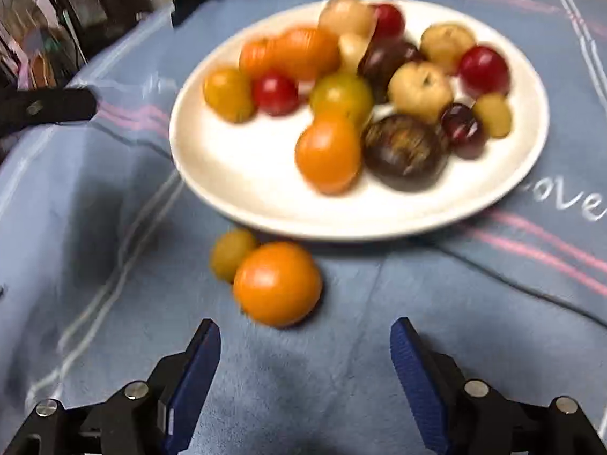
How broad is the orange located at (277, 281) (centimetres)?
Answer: The true width of the orange located at (277, 281) is 3.8 centimetres.
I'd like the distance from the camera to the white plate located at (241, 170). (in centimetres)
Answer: Seen from the camera, the white plate located at (241, 170) lies at a depth of 20.2 centimetres.
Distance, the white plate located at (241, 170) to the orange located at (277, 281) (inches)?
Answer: Going straight from the white plate located at (241, 170) to the orange located at (277, 281) covers 3.7 inches.
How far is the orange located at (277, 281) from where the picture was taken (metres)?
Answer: From where the picture was taken, the orange located at (277, 281) is about 0.137 metres away.
